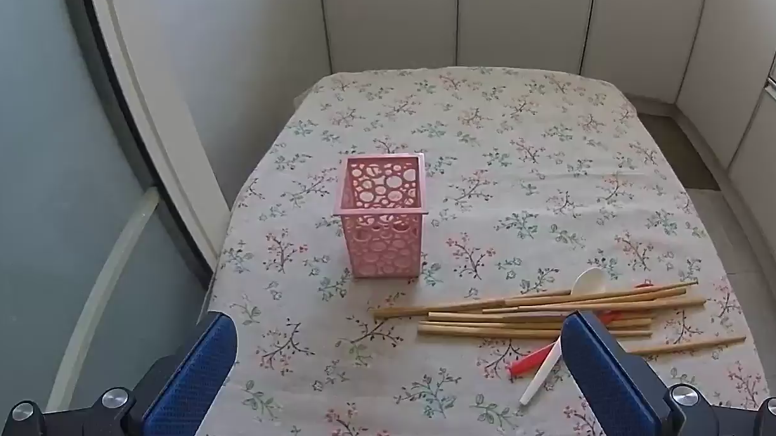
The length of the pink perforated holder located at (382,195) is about 12.0 cm.
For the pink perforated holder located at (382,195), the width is 6.9 cm.
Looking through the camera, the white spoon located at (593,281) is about 36.6 cm away.
